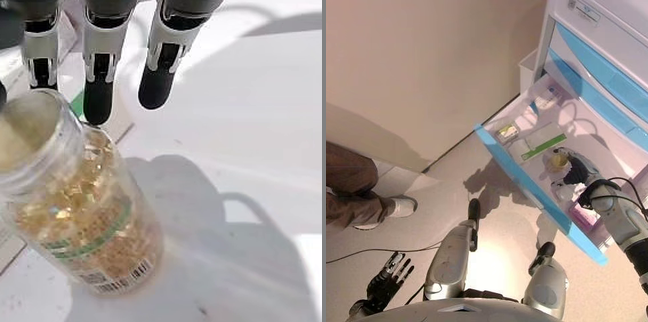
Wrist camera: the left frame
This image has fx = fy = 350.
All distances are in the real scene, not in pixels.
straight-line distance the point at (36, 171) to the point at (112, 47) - 2.0 in
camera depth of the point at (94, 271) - 5.7 in
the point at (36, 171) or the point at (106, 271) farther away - the point at (106, 271)
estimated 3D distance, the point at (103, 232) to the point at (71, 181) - 1.1 in
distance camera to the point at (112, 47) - 5.1 in
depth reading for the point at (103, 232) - 5.4 in
